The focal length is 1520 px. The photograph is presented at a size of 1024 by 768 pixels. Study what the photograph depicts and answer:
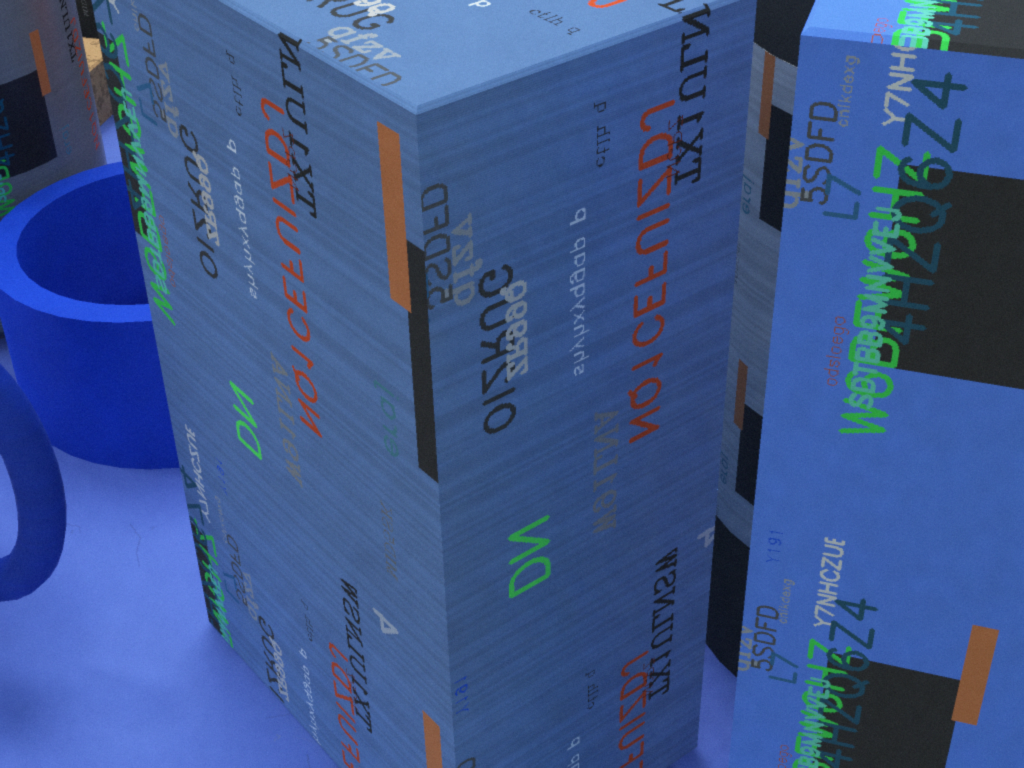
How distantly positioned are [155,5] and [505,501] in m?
0.100

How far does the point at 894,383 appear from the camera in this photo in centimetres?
19.8

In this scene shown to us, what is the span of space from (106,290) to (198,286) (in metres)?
0.193

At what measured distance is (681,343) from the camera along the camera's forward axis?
259 mm

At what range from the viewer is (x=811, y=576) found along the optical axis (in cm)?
22.1

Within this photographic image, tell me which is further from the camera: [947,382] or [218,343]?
[218,343]

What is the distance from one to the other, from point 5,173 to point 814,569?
29.8 centimetres

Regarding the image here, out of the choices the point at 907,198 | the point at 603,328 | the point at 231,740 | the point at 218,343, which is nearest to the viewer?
the point at 907,198

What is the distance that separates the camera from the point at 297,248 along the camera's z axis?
0.798ft

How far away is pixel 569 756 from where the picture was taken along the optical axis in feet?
0.977

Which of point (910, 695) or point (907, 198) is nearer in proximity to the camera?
point (907, 198)

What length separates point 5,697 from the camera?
346mm

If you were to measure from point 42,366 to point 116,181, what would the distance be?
0.240 feet

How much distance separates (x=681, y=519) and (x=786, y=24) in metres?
0.092

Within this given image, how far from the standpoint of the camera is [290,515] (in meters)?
0.292

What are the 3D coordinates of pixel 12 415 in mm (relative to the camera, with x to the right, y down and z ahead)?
(-100, 6, 302)

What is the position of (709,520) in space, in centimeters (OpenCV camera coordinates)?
(3.8, 2.6, 29.1)

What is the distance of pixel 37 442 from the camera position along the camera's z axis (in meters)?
0.307

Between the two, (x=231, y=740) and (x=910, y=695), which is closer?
(x=910, y=695)

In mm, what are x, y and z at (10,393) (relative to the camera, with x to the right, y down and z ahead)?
(-100, 2, 302)

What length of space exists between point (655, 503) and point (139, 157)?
0.115 m

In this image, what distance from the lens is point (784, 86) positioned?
10.37 inches

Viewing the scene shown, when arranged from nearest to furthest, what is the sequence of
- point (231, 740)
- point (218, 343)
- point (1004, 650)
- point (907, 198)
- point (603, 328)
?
point (907, 198) < point (1004, 650) < point (603, 328) < point (218, 343) < point (231, 740)
